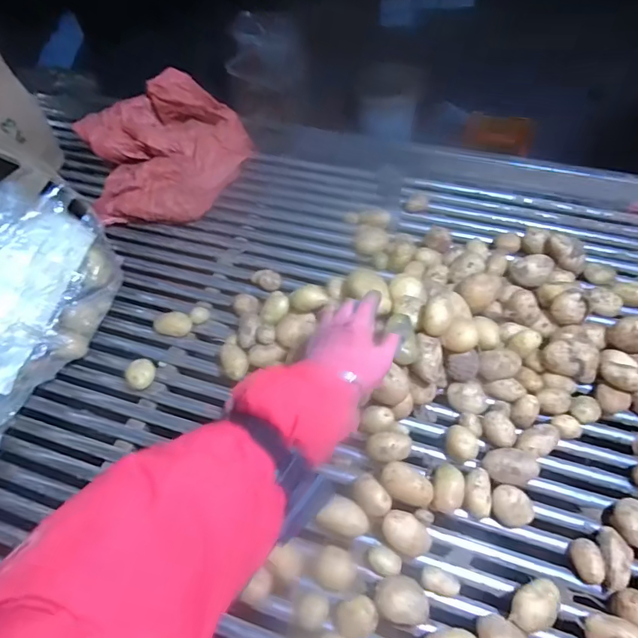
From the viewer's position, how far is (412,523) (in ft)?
1.60

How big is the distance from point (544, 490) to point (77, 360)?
25.73 inches

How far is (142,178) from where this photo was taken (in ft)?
2.65

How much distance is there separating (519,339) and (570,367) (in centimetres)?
7.0

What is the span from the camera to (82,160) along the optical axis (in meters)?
0.94

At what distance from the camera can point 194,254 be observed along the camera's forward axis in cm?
78.2

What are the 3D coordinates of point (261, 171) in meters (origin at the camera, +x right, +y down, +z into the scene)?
(-0.118, -0.301, 0.898)

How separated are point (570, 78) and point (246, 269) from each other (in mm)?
1849

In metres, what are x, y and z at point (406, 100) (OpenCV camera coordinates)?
(0.423, -1.064, 2.139)

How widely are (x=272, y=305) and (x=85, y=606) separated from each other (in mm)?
469

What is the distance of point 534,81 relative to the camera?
1.95 m

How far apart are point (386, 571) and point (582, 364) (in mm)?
354

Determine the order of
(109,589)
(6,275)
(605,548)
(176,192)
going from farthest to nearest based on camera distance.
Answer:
1. (176,192)
2. (6,275)
3. (605,548)
4. (109,589)

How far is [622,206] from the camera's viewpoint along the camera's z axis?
78.1cm

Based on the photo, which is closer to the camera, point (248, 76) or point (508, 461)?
point (508, 461)

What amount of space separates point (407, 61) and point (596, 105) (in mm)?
846

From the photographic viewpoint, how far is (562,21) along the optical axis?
1.79 metres

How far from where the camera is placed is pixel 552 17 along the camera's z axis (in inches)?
71.05

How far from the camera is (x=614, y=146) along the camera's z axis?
5.984 ft

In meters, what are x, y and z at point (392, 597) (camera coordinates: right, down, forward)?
(0.079, 0.297, 0.469)

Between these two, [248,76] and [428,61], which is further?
[428,61]

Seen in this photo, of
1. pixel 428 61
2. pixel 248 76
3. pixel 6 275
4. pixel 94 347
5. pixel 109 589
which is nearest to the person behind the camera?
pixel 109 589

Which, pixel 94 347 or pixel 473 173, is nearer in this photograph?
pixel 94 347
